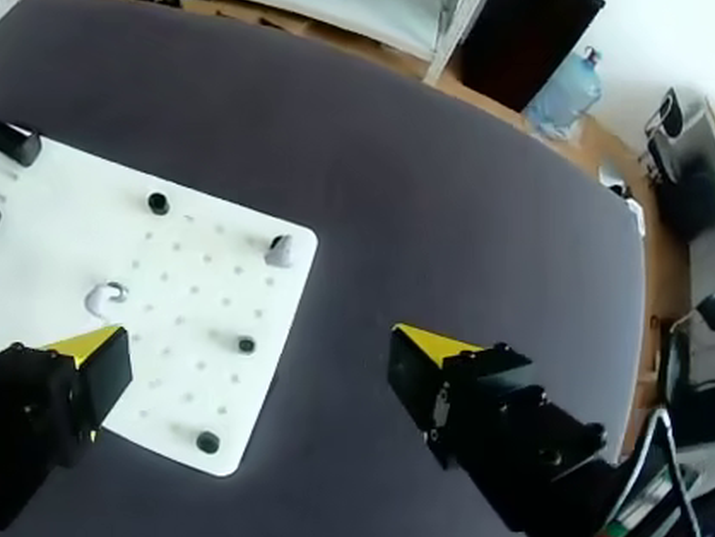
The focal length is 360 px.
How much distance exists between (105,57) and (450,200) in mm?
320

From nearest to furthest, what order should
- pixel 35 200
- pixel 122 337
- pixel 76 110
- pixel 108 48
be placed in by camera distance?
pixel 122 337 → pixel 35 200 → pixel 76 110 → pixel 108 48

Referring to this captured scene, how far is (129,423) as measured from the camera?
0.163 meters

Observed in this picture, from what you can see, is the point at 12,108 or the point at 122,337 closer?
the point at 122,337

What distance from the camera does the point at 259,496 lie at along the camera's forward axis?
17.9 cm

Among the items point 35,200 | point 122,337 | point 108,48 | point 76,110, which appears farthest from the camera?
point 108,48

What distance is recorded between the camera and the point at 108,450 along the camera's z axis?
158mm

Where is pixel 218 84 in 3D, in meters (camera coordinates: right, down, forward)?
(-0.105, -0.143, 0.240)

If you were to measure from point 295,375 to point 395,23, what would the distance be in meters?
1.447

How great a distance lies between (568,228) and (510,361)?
0.282 meters

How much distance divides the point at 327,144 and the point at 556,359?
10.04 inches

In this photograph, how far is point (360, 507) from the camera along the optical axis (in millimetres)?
194

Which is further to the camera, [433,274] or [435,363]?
[433,274]

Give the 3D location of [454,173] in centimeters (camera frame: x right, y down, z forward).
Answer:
(8.0, -7.2, 27.8)

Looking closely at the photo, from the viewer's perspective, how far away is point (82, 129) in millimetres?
198

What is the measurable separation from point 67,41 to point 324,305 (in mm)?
342

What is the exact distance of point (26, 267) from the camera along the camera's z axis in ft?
0.523

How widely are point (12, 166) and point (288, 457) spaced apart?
28.0 cm

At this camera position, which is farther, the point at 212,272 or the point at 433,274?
the point at 433,274

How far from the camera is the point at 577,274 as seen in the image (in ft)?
0.962

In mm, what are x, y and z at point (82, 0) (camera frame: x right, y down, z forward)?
(-289, -290, 227)

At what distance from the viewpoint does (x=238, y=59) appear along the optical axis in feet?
0.830

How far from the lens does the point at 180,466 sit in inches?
6.70
